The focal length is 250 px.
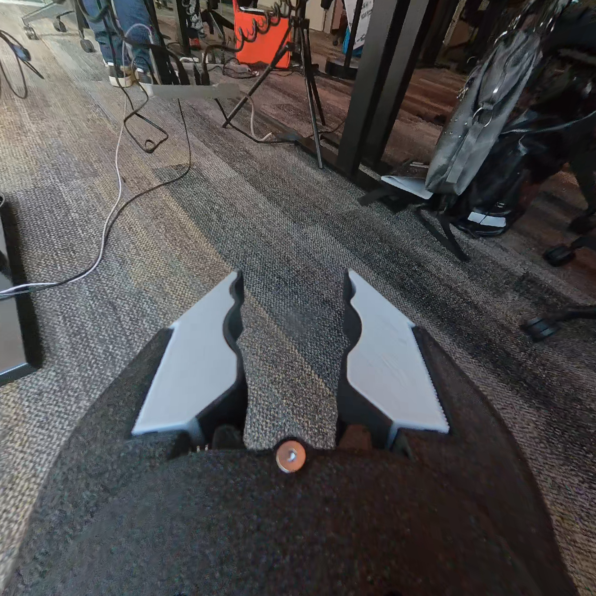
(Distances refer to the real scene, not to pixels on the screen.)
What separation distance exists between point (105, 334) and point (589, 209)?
1.561 meters

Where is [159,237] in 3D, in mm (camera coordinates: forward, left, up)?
(648, 359, 158)

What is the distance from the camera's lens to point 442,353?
0.269ft

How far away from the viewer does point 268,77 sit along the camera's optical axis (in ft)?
5.989

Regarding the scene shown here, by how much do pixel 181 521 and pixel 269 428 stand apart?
405mm

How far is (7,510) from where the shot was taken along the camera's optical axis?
1.019 feet

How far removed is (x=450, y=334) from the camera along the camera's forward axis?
0.576m

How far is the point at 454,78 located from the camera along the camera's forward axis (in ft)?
9.652

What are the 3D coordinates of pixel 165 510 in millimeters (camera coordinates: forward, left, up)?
(45, 24, -38)

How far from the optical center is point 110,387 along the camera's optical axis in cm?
7.0

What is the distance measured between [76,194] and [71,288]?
371mm

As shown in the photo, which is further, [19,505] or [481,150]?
[481,150]

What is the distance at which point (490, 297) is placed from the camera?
67.1 centimetres

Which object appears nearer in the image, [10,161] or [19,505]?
[19,505]

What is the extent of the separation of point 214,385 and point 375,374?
0.047 metres

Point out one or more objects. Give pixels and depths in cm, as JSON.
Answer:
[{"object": "grey bag", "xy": [483, 113], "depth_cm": 60.4}, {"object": "tripod", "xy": [309, 82], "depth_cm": 92.9}, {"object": "orange box", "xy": [261, 38], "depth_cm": 187.0}]

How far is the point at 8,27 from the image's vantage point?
69.93 inches

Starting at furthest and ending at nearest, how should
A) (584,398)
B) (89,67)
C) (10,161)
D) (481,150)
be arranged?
(89,67) → (10,161) → (481,150) → (584,398)
